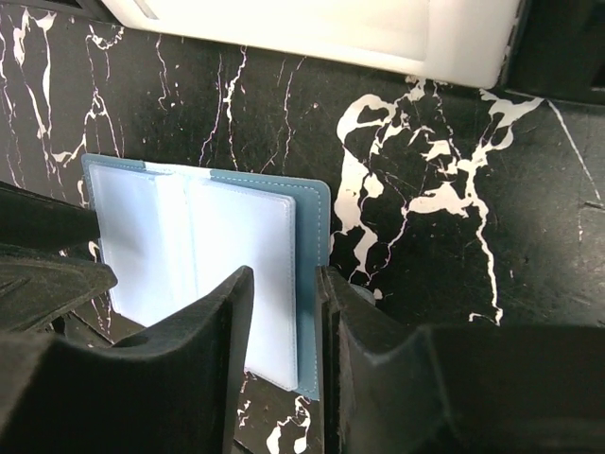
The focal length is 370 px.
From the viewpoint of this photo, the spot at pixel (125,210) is 203 millimeters away.
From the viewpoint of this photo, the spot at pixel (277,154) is 150 millimeters away.
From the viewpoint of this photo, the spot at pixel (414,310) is 141 millimeters away.
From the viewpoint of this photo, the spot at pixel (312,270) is 152 millimeters away.
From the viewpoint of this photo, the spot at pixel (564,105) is 99 millimeters away.
